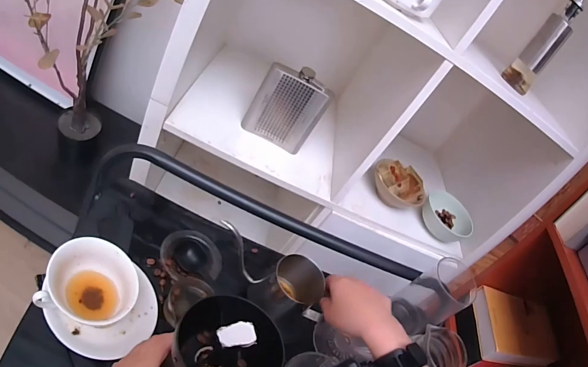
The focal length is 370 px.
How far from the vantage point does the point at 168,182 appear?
98.1 cm

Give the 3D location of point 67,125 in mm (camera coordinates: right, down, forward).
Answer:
(-585, -130, 819)

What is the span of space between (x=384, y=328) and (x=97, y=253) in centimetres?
31.6

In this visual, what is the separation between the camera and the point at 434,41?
474mm

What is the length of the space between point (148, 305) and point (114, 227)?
0.125m

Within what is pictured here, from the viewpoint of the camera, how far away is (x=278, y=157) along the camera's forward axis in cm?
71.9

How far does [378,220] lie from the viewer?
0.752 m

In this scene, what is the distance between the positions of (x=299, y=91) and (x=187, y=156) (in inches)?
22.62

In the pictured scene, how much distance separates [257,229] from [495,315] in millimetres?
664

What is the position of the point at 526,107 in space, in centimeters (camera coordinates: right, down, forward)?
(39.4, -11.9, 53.1)

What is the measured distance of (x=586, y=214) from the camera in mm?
541

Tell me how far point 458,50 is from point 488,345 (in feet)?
1.918

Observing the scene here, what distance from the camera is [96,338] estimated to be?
0.365m

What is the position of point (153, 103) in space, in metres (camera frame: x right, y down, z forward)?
(-0.245, -0.132, 0.603)

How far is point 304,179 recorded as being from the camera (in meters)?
0.717

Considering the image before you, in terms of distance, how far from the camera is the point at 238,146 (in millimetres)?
692

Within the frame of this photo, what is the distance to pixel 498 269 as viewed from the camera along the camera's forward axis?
73.7 centimetres
